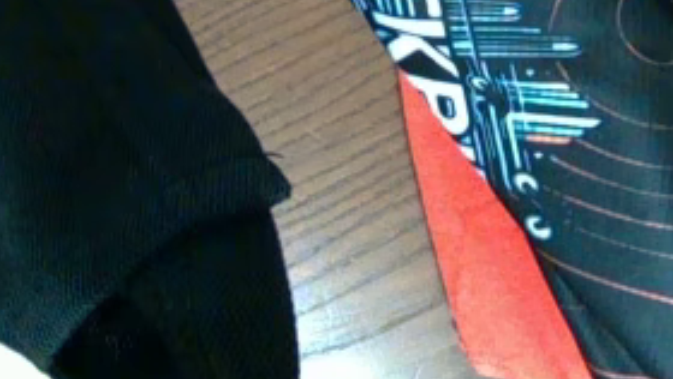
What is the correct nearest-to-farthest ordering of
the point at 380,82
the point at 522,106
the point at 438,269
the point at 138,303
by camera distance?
the point at 138,303 < the point at 522,106 < the point at 380,82 < the point at 438,269

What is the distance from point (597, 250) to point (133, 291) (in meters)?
0.120

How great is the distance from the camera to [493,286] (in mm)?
229

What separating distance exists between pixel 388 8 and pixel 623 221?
0.079 m

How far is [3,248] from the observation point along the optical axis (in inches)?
5.79

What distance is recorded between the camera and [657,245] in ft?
0.662

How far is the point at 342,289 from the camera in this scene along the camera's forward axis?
23.2 centimetres

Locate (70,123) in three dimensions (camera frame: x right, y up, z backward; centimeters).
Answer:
(-5.3, 1.3, -15.2)

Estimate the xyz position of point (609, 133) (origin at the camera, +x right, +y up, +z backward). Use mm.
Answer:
(64, 13, -193)

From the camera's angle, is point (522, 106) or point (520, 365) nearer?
point (522, 106)

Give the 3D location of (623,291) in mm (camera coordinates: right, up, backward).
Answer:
(73, -26, -207)

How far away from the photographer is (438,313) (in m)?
0.243

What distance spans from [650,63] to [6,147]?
145 mm

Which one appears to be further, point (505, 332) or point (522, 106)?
point (505, 332)

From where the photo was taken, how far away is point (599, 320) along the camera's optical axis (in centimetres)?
21.9

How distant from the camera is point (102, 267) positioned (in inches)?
5.70

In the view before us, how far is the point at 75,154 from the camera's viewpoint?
151 millimetres

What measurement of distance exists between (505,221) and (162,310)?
0.369ft

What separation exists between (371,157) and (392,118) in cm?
1.2

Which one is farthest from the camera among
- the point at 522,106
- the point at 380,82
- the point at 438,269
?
the point at 438,269

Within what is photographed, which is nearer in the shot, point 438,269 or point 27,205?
point 27,205

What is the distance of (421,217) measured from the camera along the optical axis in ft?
0.756

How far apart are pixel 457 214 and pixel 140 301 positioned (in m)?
0.105
